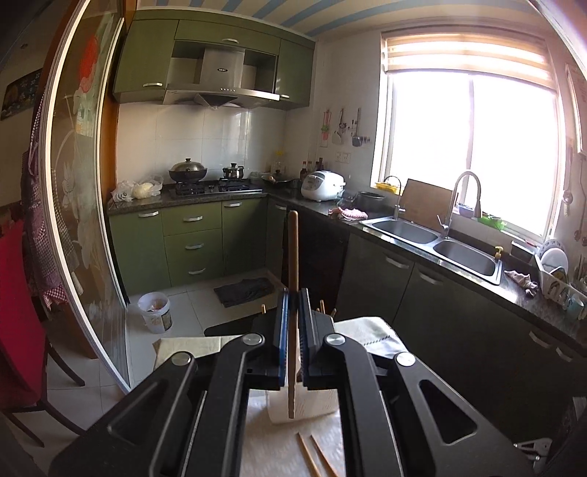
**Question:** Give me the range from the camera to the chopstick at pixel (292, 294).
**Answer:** The distance from the camera to the chopstick at pixel (292, 294) comes out to 0.13 m.

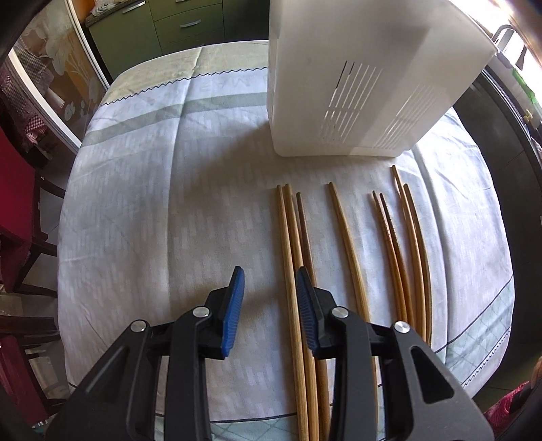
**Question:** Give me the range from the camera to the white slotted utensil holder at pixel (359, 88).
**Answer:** The distance from the camera to the white slotted utensil holder at pixel (359, 88) comes out to 0.09 m.

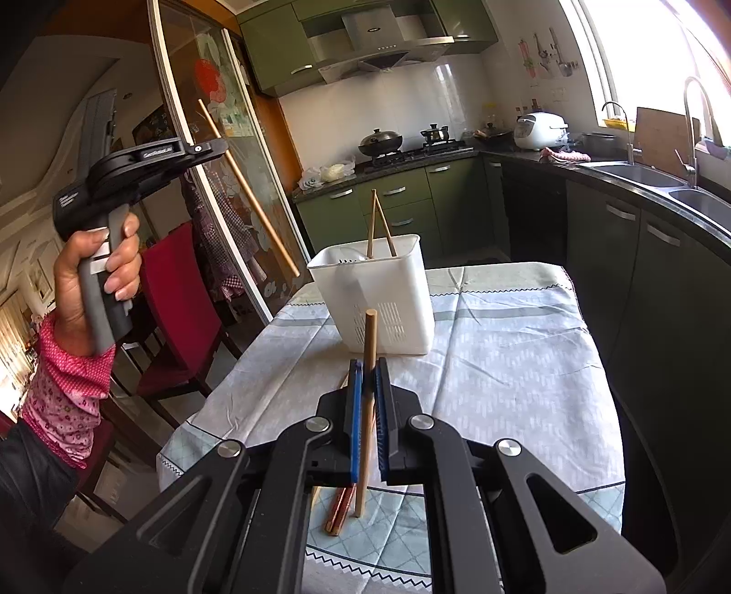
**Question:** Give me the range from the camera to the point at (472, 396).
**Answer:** The distance from the camera to the point at (472, 396) comes out to 0.31 m.

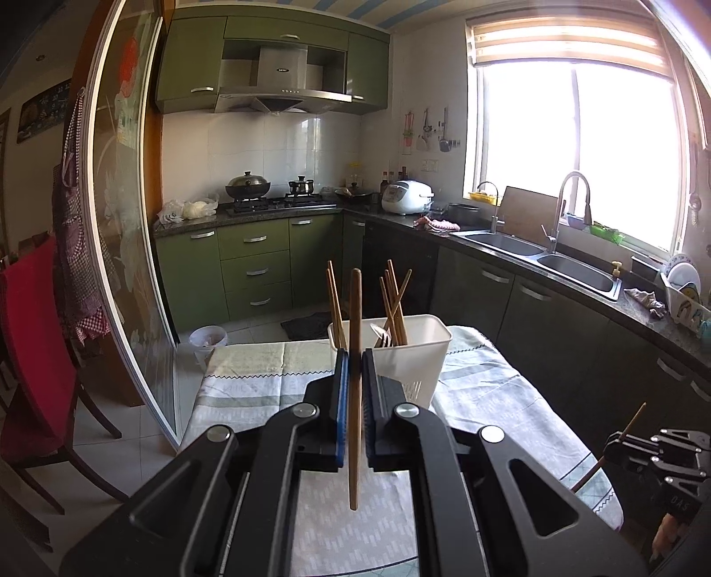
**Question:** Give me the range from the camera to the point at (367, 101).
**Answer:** The distance from the camera to the point at (367, 101) comes out to 1.78 m.

